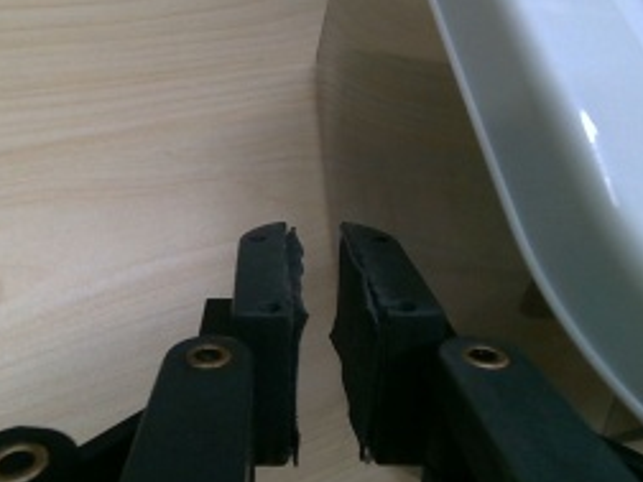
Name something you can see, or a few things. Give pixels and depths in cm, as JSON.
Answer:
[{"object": "white box", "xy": [623, 131], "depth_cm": 8.3}]

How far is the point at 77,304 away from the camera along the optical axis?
0.17 meters

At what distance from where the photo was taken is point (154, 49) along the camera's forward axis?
24.0 cm

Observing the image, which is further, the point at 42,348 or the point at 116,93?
the point at 116,93

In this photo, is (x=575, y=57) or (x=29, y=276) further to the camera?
(x=29, y=276)

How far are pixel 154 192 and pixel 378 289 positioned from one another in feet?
0.46

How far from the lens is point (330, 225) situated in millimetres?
217

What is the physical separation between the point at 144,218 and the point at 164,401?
5.67 inches

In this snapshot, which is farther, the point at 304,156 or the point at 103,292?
the point at 304,156

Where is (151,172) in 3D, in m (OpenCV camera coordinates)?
(-0.065, -0.026, 0.207)

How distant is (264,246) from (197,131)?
0.442 feet

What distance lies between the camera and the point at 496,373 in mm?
72

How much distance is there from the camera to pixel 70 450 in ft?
0.19

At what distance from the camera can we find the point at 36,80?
0.704 ft

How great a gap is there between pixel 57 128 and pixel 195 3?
0.328 feet

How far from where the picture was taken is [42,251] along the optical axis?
17.9 cm

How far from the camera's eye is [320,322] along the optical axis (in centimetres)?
19.4

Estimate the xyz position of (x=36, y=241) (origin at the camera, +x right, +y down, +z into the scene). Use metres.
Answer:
(-0.097, 0.000, 0.180)
